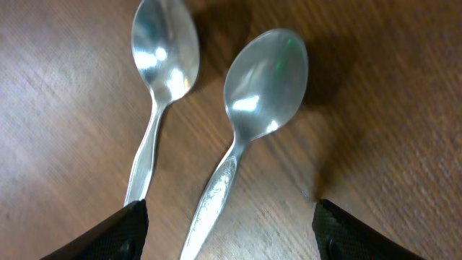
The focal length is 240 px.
Input: Suppose the metal handle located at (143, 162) is slid to the right in the camera's view while the gripper stays still. Relative to the gripper, is the metal handle moving toward it or away from it?
Output: toward it
Input: Pulling the metal handle to centre it in the picture: is the trailing edge its right or left side?
Output: left
